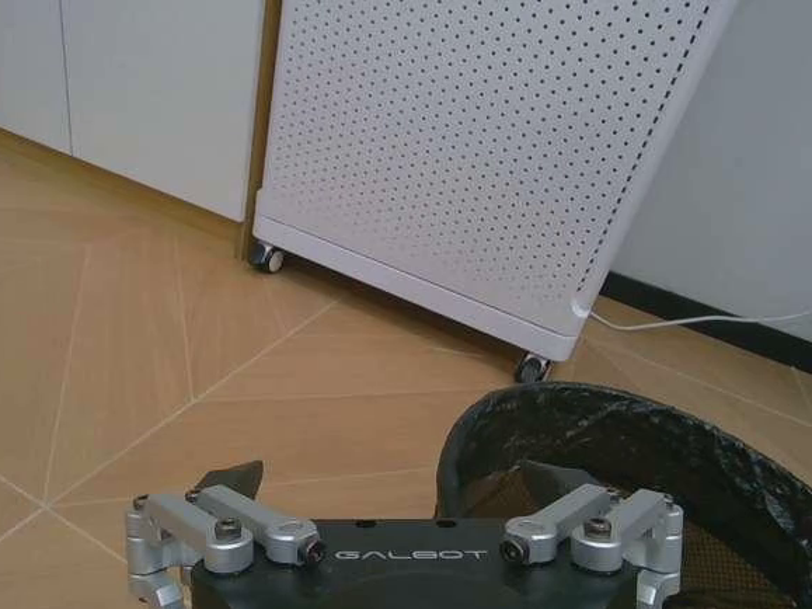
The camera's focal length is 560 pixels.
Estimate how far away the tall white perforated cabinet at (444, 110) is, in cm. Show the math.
True size ≈ 54.3 cm
Edges: (278, 38), (643, 196)
Apparent size = sqrt((643 - 278)^2 + (196 - 38)^2) = 398 px
Distance from the camera = focal length * true size / apparent size = 560 * 54.3 / 398 = 76.4 cm
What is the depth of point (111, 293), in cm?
81.4
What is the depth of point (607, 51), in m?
0.619
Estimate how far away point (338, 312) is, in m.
0.909
